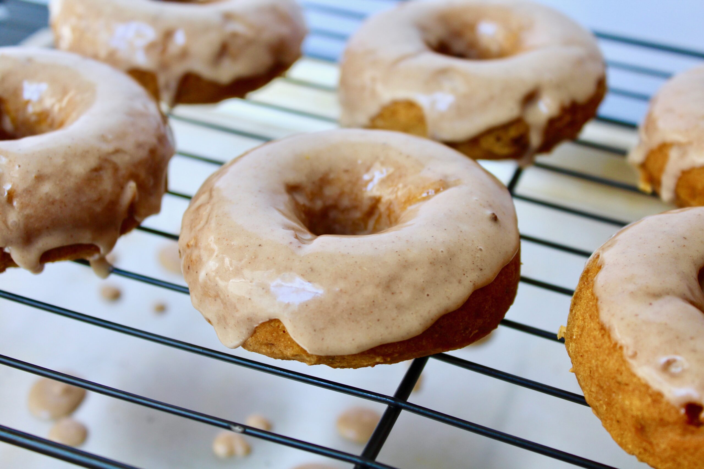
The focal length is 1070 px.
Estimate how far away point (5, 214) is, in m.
0.26
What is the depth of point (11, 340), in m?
0.32
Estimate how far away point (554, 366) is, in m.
0.32
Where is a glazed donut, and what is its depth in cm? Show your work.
Location: (351, 250)
Edges: (181, 250), (517, 247)
Apparent span = √((517 - 181)² + (250 - 247)²) = 336 px
Physical span ≈ 7.9 cm
Depth = focal length × physical span / apparent span = 1070 × 7.9 / 336 = 25.2 cm
